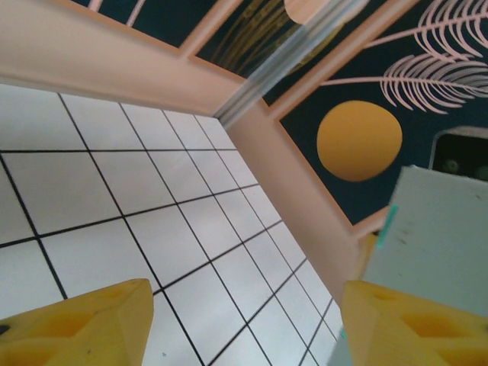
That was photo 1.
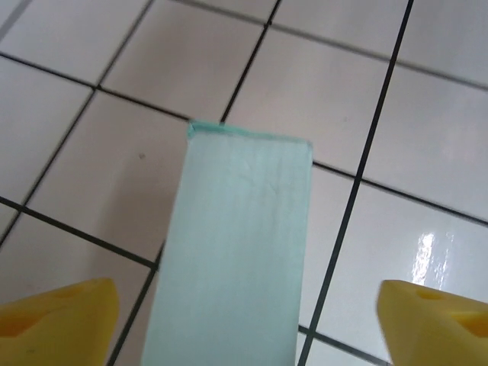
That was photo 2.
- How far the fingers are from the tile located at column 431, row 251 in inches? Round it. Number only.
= 6
